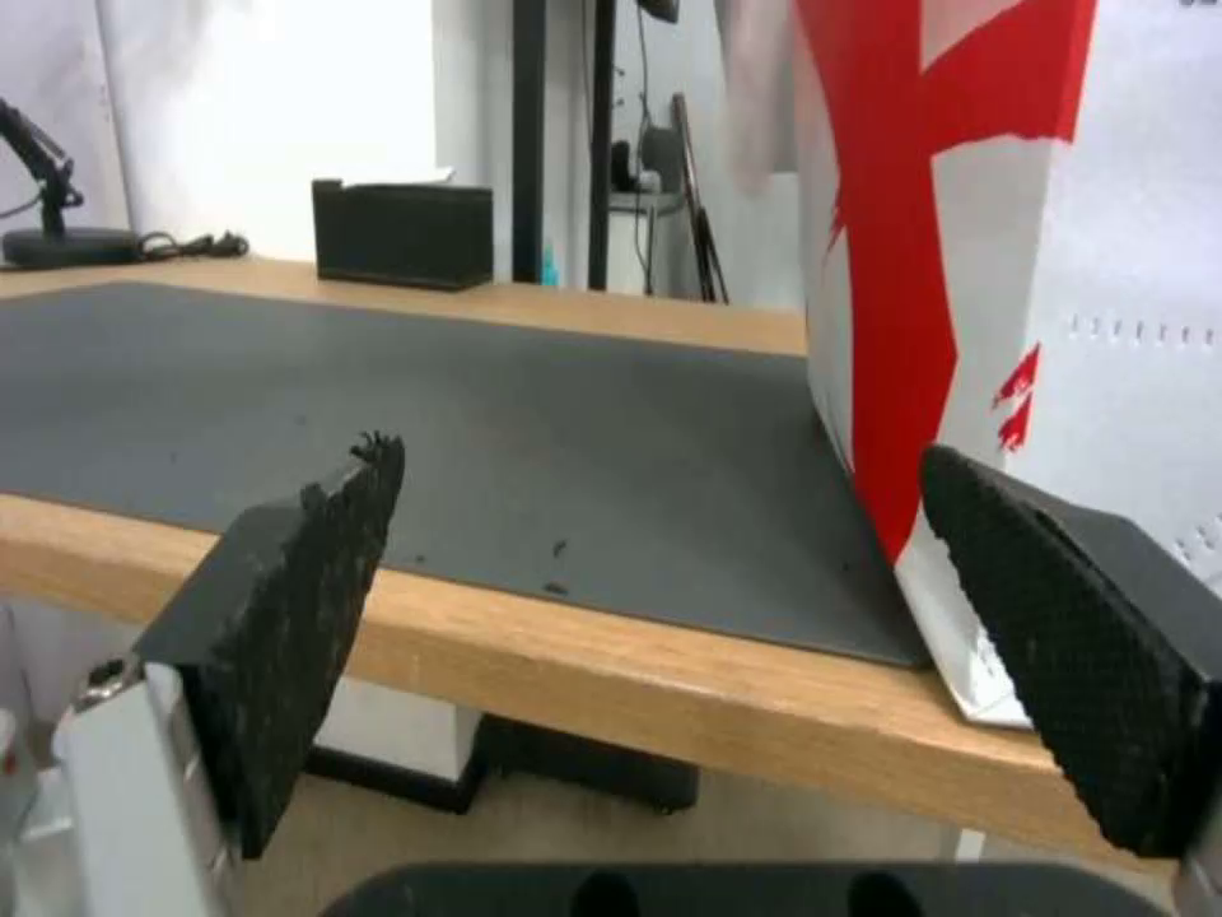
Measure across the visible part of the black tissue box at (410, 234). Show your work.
Physical size ≈ 22.9 cm
Edges: (315, 232), (493, 236)
Apparent size = √((493 − 315)² + (236 − 232)²) = 178 px
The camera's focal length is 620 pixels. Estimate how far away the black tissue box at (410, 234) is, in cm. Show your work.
Depth = focal length × physical size ÷ apparent size = 620 × 22.9 ÷ 178 = 79.8 cm
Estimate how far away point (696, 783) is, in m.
1.195
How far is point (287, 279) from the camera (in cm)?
79.9
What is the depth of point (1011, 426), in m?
0.179
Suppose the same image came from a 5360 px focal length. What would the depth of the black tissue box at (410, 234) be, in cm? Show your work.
Depth = focal length × physical size ÷ apparent size = 5360 × 22.9 ÷ 178 = 689.6 cm
